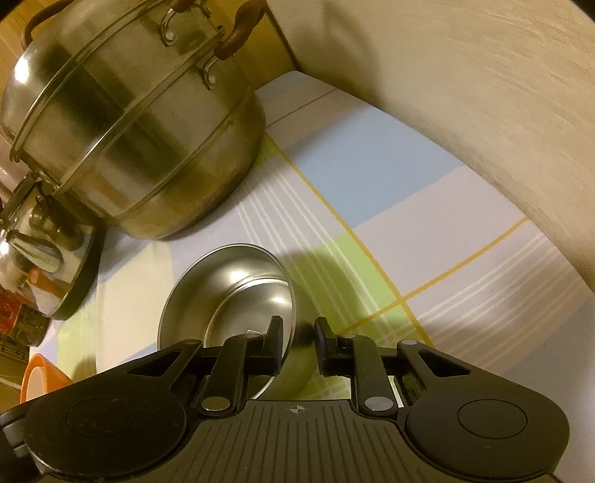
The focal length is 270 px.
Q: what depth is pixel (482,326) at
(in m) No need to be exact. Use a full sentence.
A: The range from the camera to pixel (482,326) is 0.14 metres.
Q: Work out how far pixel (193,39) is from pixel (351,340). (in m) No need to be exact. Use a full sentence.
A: Pixel (193,39) and pixel (351,340) are 0.26 metres apart.
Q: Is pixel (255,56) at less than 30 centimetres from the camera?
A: No
